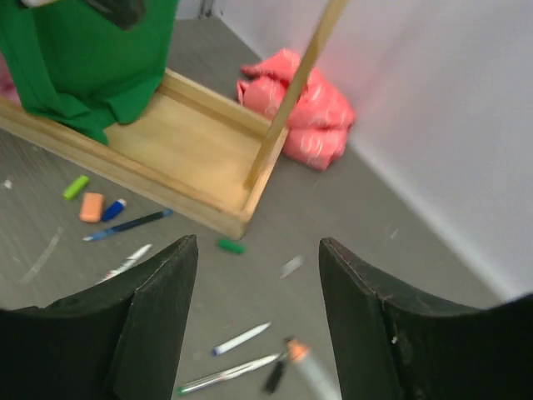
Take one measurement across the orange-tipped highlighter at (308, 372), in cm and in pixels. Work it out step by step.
Real size ~ 2.6 cm
Endpoints: (303, 377), (319, 365)
Apparent size = sqrt((319 - 303)**2 + (377 - 365)**2) = 20 px
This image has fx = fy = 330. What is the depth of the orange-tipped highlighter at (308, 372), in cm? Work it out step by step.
Distance from the camera = focal length * real size / apparent size = 330 * 2.6 / 20 = 42.9 cm
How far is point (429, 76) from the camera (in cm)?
59.6
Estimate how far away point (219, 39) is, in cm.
80.3
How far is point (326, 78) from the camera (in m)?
0.743
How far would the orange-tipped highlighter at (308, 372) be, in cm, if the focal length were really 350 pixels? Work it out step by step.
Distance from the camera = focal length * real size / apparent size = 350 * 2.6 / 20 = 45.5 cm
